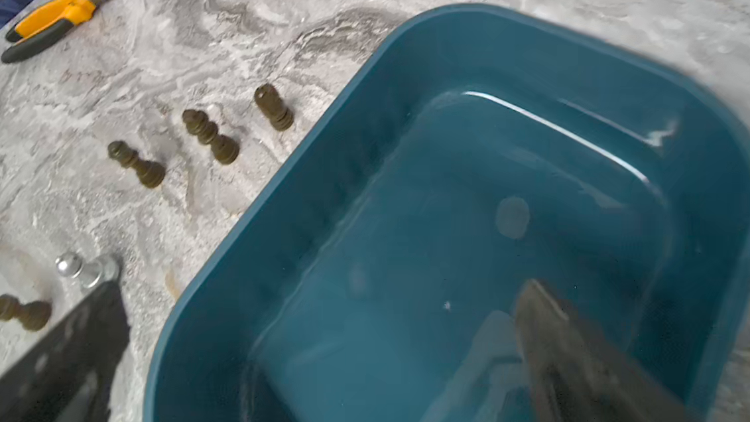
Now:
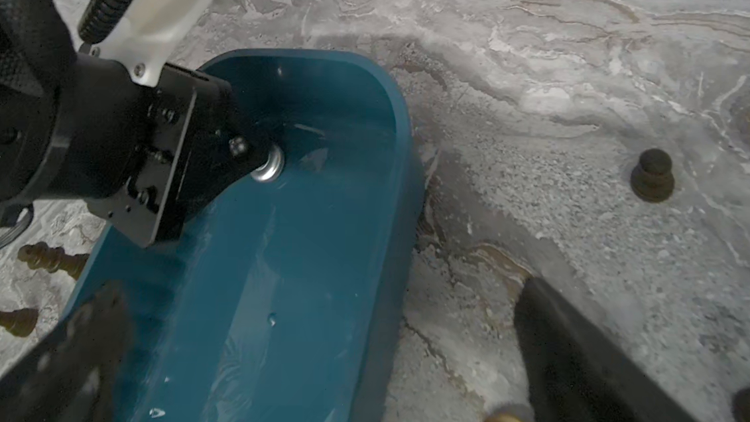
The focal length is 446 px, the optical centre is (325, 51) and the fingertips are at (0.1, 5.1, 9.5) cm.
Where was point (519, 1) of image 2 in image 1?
out of view
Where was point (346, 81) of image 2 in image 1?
[609, 81]
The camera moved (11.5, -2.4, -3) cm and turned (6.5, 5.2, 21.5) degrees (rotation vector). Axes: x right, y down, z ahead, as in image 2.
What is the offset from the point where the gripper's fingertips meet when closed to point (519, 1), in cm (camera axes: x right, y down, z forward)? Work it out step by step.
In image 1: out of view, so can't triangulate
Depth ≈ 27.8 cm
Right of the camera ≈ 12.2 cm
Down from the camera ≈ -2.9 cm
From the fingertips = (right, down, depth) − fingertips = (12.2, -2.9, 27.8) − (0.1, 5.1, 9.5) = (12.1, -8.0, 18.3) cm
Is that point where the fingertips would close? no
